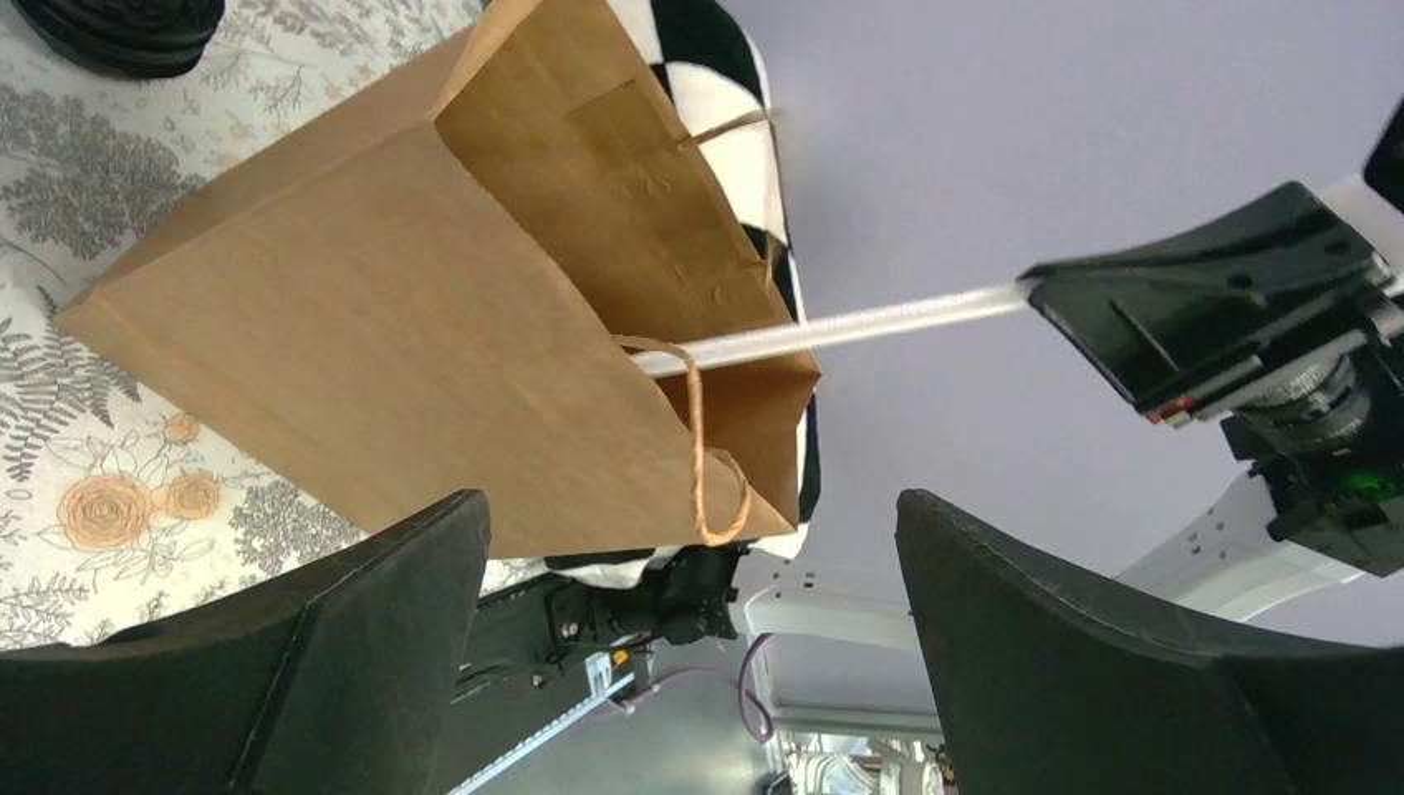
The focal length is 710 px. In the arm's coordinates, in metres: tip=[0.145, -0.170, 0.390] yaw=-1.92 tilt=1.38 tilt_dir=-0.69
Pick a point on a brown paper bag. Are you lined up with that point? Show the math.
Brown paper bag: at (378, 298)
Where the gripper would land, going straight down: (4, 570)
Gap right in the picture ~ 0.025 m
Gap up in the picture ~ 0.097 m
Picture right, in the arm's axes = (cos(yaw), sin(yaw)) = (cos(-1.92), sin(-1.92)) = (-0.342, -0.940)
Picture up, in the arm's axes = (-sin(yaw), cos(yaw)) = (0.940, -0.342)
Move = gap right * picture right + gap up * picture up = 0.025 * (-0.342, -0.940) + 0.097 * (0.940, -0.342) = (0.083, -0.057) m
Target = tip + move = (0.145, -0.170) + (0.083, -0.057) = (0.228, -0.227) m
Length of the move = sqrt(0.083**2 + (-0.057)**2) = 0.101 m
Lined up (within 0.02 m)? 0.101 >= 0.02, so no
